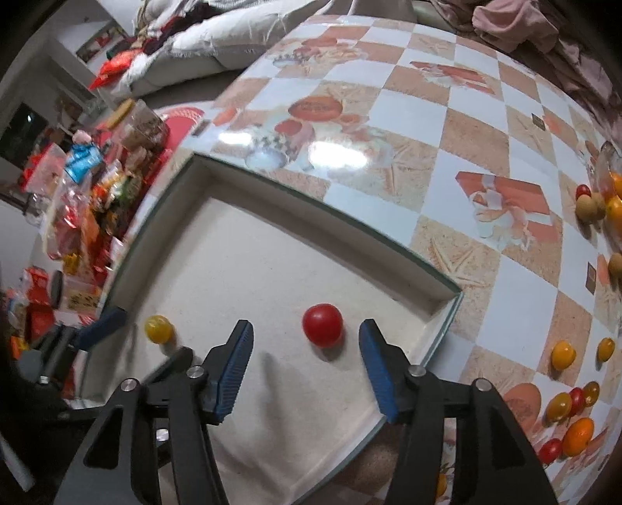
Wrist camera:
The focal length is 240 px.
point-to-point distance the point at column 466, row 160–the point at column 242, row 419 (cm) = 25.0
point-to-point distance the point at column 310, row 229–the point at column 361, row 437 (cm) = 12.8
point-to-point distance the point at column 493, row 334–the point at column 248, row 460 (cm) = 18.4
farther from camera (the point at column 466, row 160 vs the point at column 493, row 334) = point at column 466, row 160
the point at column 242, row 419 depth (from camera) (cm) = 13.2
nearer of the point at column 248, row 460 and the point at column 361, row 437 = point at column 361, row 437
